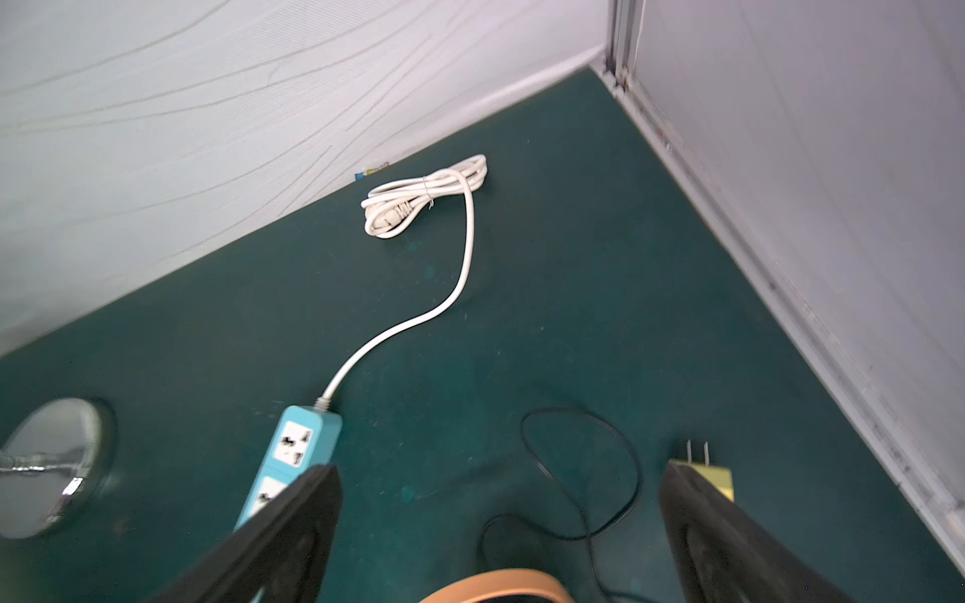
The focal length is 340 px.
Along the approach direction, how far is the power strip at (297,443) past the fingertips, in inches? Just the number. 7.2
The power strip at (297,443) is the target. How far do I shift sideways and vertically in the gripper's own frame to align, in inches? 7.7 to the left, then 7.6 down
